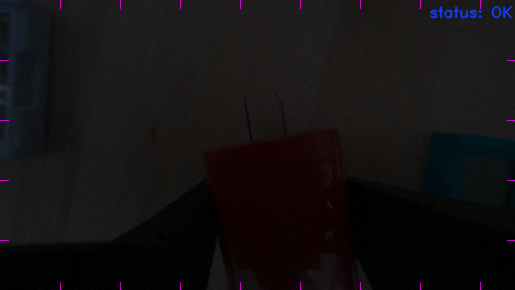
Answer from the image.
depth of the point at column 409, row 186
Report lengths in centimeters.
11.5
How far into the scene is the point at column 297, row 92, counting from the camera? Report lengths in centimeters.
11.2
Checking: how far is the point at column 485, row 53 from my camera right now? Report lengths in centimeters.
11.1
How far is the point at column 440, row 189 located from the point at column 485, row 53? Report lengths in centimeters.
6.2
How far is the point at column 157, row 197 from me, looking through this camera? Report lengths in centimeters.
11.6
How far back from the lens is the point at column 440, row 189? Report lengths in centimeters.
10.3
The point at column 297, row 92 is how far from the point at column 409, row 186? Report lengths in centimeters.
6.4
